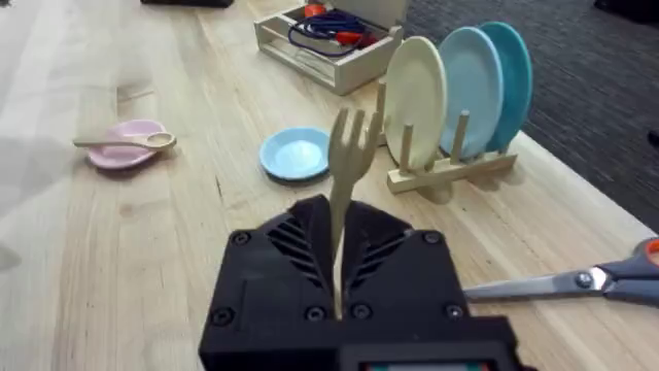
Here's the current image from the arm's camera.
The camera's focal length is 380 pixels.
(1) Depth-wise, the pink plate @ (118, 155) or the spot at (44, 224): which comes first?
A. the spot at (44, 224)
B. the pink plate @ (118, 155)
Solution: A
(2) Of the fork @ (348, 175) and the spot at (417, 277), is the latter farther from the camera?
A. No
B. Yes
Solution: A
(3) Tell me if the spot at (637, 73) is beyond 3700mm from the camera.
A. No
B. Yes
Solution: A
